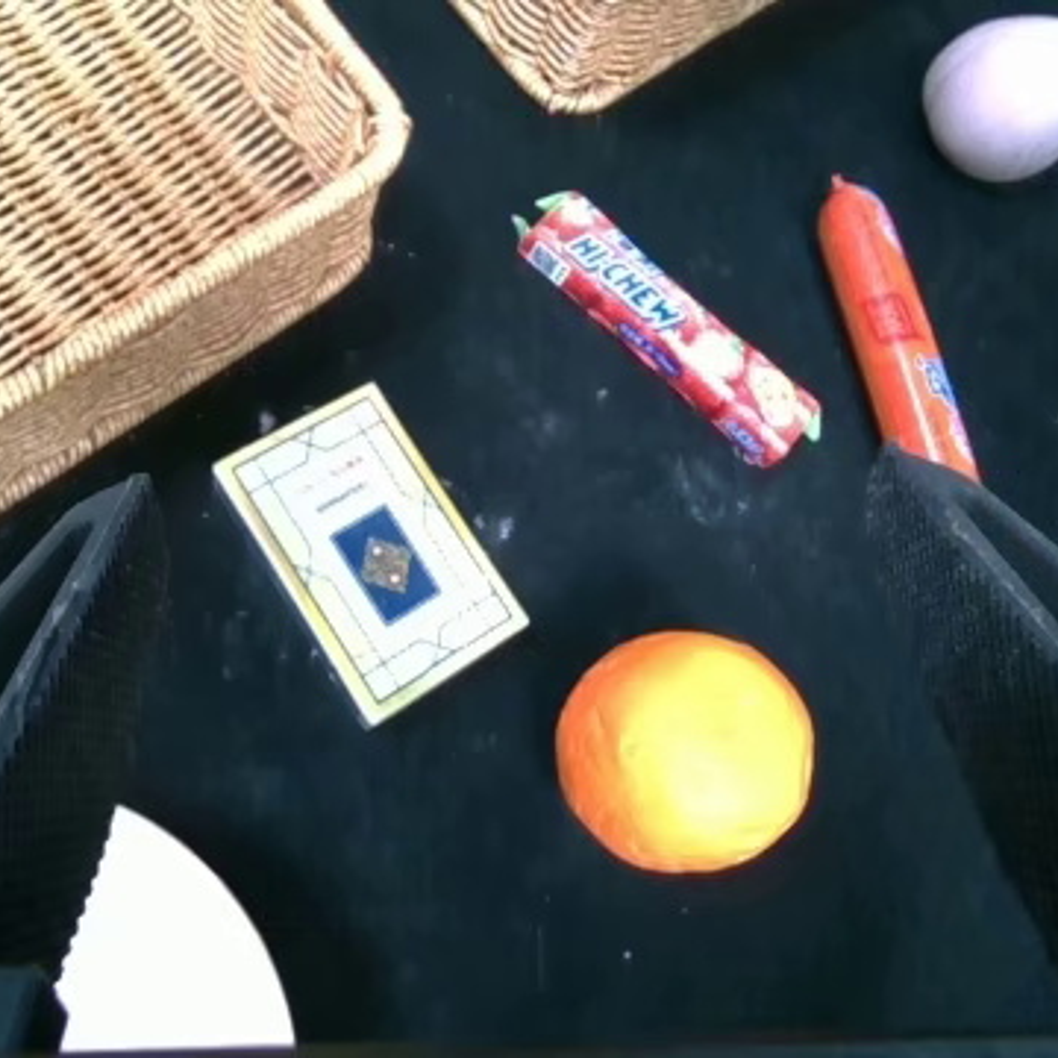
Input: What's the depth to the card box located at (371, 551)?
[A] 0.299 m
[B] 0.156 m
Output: [A] 0.299 m
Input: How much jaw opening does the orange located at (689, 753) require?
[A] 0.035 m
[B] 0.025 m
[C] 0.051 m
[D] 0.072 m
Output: [D] 0.072 m
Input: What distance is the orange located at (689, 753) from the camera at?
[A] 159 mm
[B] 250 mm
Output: [B] 250 mm
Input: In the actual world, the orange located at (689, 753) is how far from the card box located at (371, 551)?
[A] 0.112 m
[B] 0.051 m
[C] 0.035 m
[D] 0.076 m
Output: [A] 0.112 m
